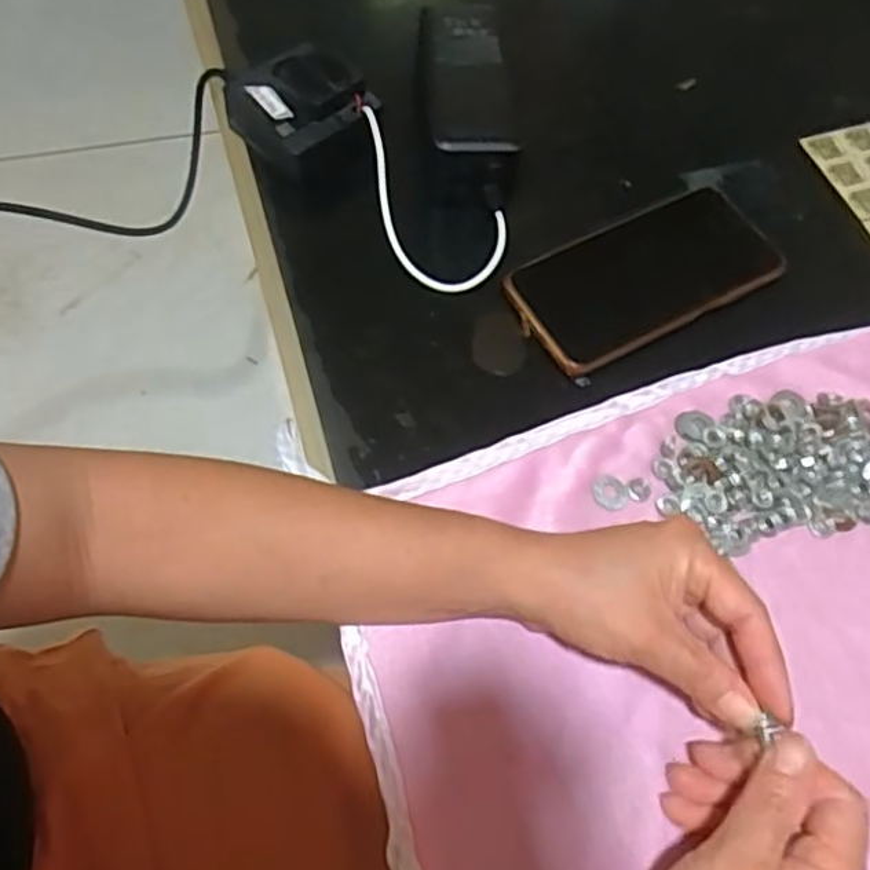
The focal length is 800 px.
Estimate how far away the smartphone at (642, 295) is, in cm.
47.1
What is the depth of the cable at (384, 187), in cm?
48.6
